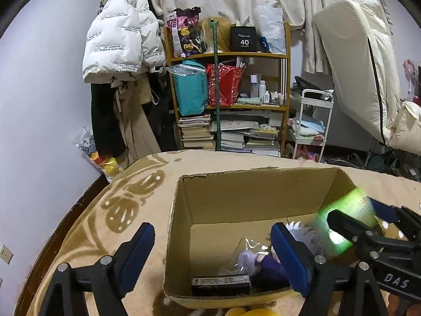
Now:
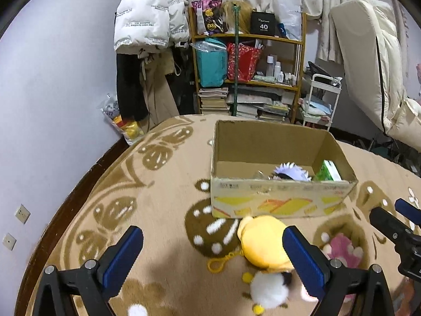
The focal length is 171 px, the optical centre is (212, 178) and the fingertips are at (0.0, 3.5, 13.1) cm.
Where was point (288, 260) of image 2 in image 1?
out of view
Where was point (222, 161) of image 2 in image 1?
[198, 224]
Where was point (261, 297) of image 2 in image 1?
out of view
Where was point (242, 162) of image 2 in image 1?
[225, 223]
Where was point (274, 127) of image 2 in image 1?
[261, 174]
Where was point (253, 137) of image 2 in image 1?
[234, 191]
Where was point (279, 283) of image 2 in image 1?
out of view
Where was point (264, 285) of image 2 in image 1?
out of view
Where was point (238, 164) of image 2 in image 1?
[220, 227]
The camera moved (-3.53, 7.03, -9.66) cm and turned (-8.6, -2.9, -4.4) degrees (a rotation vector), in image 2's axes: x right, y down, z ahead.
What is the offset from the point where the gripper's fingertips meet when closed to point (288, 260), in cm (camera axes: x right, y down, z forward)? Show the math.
Same point in image 1: out of view, so can't triangulate
Depth by eye ≈ 20.9 cm
Right of the camera ≈ 10.9 cm
Down from the camera ≈ 11.8 cm
From the fingertips = (right, down, depth) - fingertips = (10.9, 11.8, 20.9) - (0.0, 3.5, 13.1) = (10.9, 8.3, 7.8) cm
Would closing now pinch that exact spot? no
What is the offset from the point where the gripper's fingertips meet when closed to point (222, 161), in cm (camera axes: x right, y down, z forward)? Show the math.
Same point in image 1: (198, 224)
Lens distortion: small
With the camera's turn undone = (198, 224) rotated by (8.6, 2.9, 4.4) degrees = (205, 196)
Parallax in y = 196 - 161 = 35 px
Pixels from centre = 196 - 178 = 18 px
Depth = (focal length × move down - pixels from centre × move ahead) / parallax = (171 × 7.03 - 18 × (-9.66)) / 35 = (1202.13 - (-173.88)) / 35 = 1376.01 / 35 = 39.3 cm
Right of the camera = (x - centre x) × depth / focal length = (222 - 212) × 39.3 / 171 = 2.3 cm
Down from the camera = (y - centre y) × depth / focal length = (161 - 178) × 39.3 / 171 = -3.9 cm
From the fingertips = (right, down, depth) - fingertips = (2.3, -3.9, 39.3) - (0.0, 3.5, 13.1) = (2.3, -7.4, 26.2) cm
Would closing now pinch that exact spot? no
